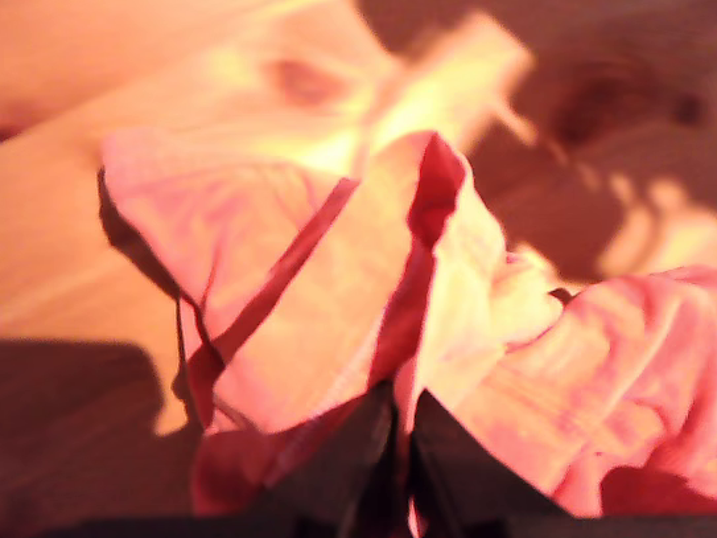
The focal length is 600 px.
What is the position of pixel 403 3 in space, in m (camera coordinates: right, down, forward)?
(0.017, -0.100, 0.226)

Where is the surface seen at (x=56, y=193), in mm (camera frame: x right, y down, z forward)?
(-100, -25, 204)

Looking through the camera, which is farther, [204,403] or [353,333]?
[204,403]

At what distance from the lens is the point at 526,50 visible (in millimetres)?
230

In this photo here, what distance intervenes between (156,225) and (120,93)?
0.052 m

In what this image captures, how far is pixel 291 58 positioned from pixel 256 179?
0.051 meters

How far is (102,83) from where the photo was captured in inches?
8.26

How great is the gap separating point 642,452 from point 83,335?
18.3 cm

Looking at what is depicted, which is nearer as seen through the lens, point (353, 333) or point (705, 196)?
point (353, 333)

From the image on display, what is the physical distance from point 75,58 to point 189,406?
0.124 m

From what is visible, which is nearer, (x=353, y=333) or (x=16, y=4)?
(x=353, y=333)

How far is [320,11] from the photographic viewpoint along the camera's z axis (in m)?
0.222

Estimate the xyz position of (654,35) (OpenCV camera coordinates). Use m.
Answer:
(0.119, -0.094, 0.237)

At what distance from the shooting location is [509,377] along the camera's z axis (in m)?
0.178

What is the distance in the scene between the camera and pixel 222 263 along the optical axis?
0.191 m

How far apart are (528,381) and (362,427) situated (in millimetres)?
89

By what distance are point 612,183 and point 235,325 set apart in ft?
0.498

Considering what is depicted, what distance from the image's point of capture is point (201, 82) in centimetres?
21.4

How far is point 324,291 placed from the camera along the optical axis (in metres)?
0.146

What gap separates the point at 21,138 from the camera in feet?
0.673

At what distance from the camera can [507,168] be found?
0.224 m
